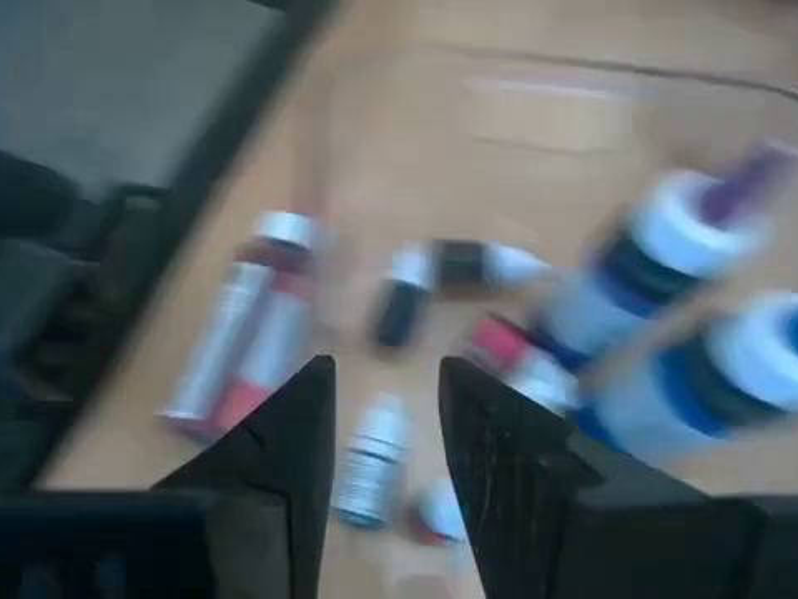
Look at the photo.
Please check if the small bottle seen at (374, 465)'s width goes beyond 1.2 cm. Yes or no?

yes

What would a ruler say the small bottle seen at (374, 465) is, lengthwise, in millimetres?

about 50 mm

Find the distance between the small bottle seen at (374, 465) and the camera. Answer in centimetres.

about 20.2 cm

